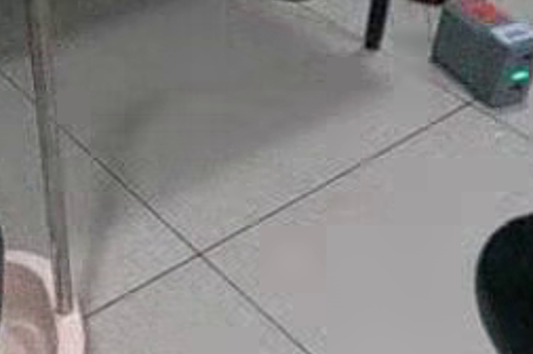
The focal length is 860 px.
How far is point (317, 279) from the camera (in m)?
0.974
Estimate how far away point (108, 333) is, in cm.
91.1
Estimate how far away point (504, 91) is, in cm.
121.4
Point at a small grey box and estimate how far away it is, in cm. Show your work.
Pixel: (494, 49)
Endpoints: (439, 18), (531, 82)
Span in pixels = √((531 − 439)² + (82 − 18)²) = 112 px
Real span ≈ 16.4 cm
Depth = focal length × real span / span in pixels = 860 × 16.4 / 112 = 125.9 cm
